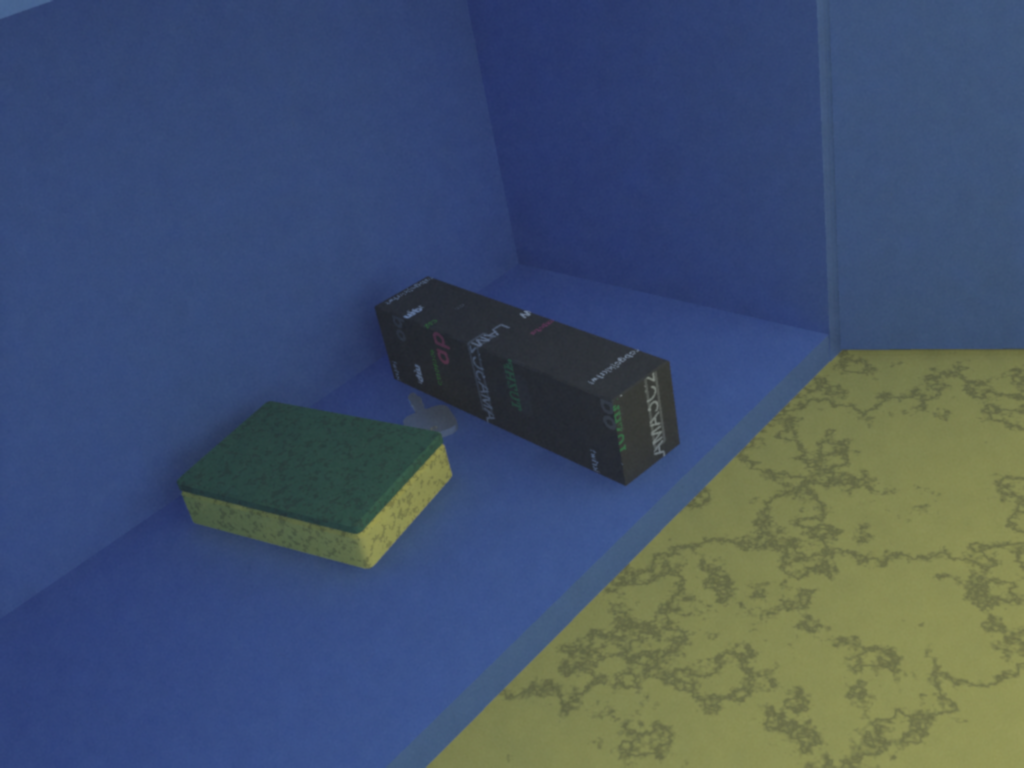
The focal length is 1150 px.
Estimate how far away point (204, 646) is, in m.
0.487
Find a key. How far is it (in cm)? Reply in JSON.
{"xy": [431, 417], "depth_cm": 59.9}
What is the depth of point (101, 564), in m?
0.549
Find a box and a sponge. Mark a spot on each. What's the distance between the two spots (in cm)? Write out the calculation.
Box: at (533, 377), depth ≈ 53.8 cm
Sponge: at (317, 481), depth ≈ 52.7 cm
Gap across the image ≈ 11.0 cm
Depth gap = 53.8 - 52.7 = 1.1 cm
Distance = √(gap across the image² + depth gap²) = √(11.0² + 1.1²) = 11.1 cm
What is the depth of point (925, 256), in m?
0.573
